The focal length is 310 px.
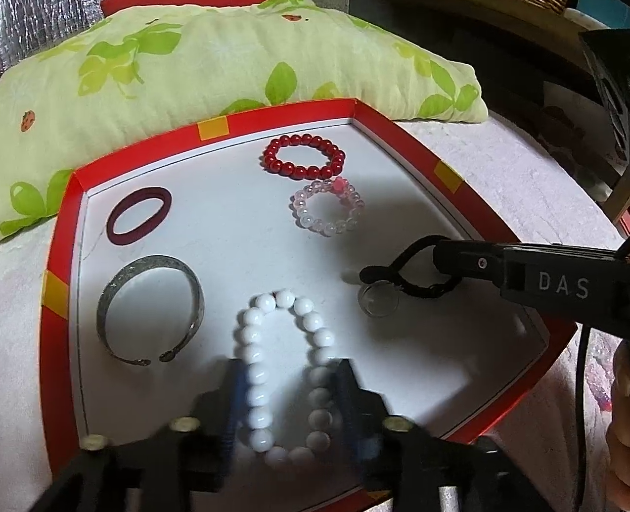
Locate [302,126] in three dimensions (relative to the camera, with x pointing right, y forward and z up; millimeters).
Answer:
(-9, 262, 119)

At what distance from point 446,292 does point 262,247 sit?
0.358 ft

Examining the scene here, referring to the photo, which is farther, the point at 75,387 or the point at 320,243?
the point at 320,243

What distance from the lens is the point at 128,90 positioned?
18.4 cm

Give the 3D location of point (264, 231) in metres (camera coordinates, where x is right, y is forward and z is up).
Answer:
(-0.030, 0.180, 0.015)

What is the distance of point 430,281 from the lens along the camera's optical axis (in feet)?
0.55

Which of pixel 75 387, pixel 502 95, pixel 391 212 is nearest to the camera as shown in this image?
pixel 75 387

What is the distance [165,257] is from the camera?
15.8cm

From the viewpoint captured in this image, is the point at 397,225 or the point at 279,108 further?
the point at 279,108

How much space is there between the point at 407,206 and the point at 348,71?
15.3 centimetres

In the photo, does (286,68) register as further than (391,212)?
Yes

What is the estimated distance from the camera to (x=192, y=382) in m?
0.12

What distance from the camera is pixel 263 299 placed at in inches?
5.87

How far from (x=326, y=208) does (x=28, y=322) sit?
218 millimetres

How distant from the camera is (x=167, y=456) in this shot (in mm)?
55

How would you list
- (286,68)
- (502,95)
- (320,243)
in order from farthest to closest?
(502,95)
(286,68)
(320,243)

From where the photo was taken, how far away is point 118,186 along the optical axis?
20.3 cm

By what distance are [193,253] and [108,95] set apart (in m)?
0.16

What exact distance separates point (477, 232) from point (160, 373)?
0.21 metres

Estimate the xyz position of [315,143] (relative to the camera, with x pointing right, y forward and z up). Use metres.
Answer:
(0.002, 0.239, 0.093)

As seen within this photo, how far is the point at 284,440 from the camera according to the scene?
11.0 cm

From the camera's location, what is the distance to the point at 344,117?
10.93 inches

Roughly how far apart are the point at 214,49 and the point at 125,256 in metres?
0.19
